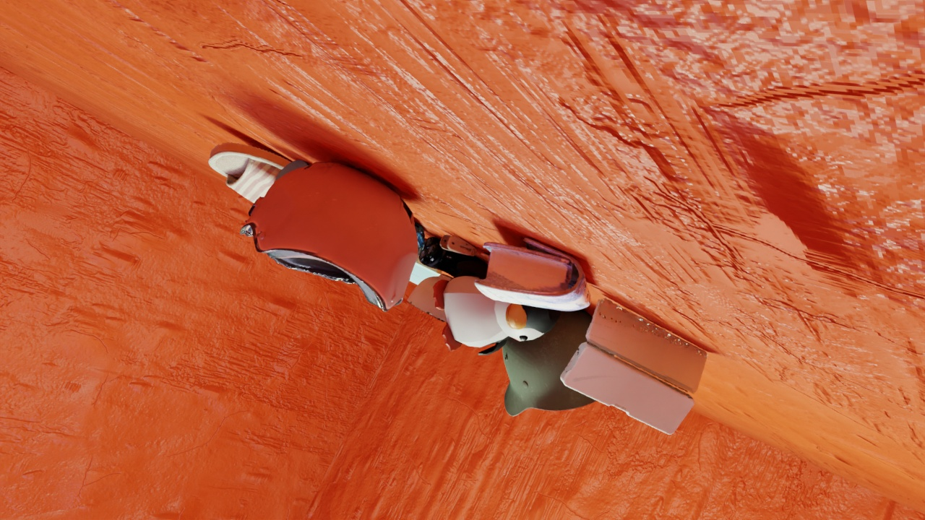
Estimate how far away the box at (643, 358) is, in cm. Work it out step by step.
Edge pixels: (578, 347), (693, 405)
Physical span ≈ 18.1 cm
Span in pixels = √((693 − 578)² + (405 − 347)²) = 129 px
Focal length ≈ 660 px
Depth = focal length × physical span ÷ span in pixels = 660 × 18.1 ÷ 129 = 92.6 cm
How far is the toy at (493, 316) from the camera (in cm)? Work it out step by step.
Edge pixels: (444, 286), (549, 331)
Physical span ≈ 18.1 cm
Span in pixels = √((549 − 444)² + (331 − 286)²) = 114 px
Depth = focal length × physical span ÷ span in pixels = 660 × 18.1 ÷ 114 = 104.8 cm
